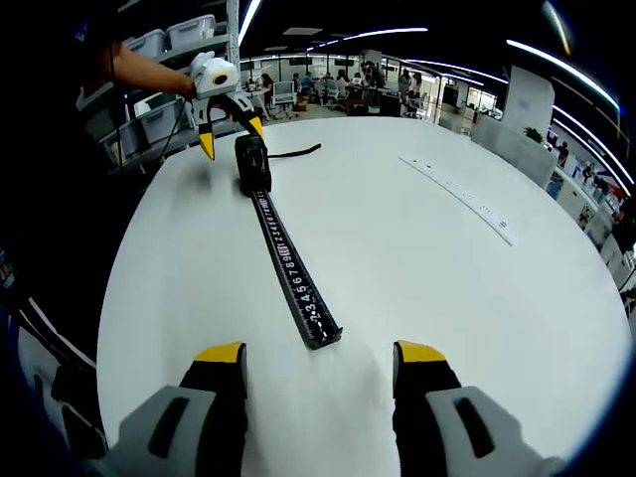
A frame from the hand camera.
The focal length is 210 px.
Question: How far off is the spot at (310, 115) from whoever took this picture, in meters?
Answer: roughly 3.723m

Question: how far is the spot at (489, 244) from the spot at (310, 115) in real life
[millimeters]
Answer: roughly 4414mm

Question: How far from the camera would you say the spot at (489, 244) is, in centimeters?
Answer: roughly 22.5cm

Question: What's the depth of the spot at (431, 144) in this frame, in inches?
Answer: roughly 20.6in

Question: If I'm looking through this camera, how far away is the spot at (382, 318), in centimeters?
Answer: roughly 16.7cm

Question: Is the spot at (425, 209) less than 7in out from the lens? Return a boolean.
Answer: false

